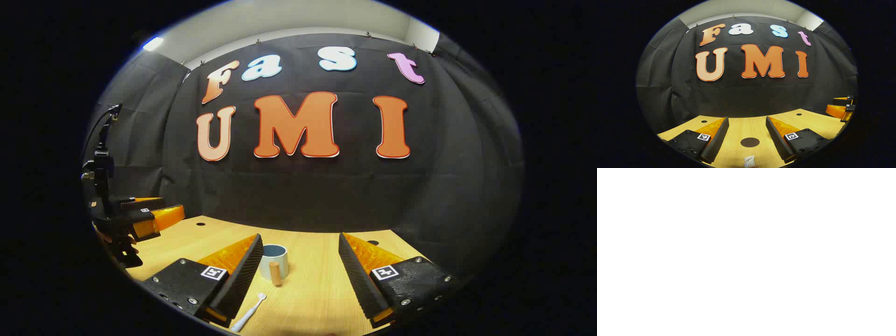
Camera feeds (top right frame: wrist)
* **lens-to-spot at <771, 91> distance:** 0.616 m
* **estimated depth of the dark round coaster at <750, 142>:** 0.264 m
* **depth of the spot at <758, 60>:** 0.569 m
